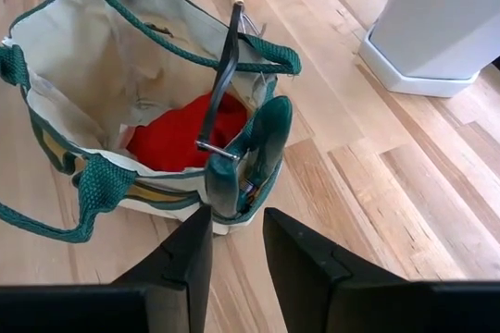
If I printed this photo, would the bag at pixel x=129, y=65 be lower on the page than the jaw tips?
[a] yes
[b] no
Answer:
b
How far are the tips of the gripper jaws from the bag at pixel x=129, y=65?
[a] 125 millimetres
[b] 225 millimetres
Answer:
b
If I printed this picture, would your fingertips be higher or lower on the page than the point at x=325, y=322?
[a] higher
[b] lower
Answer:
a
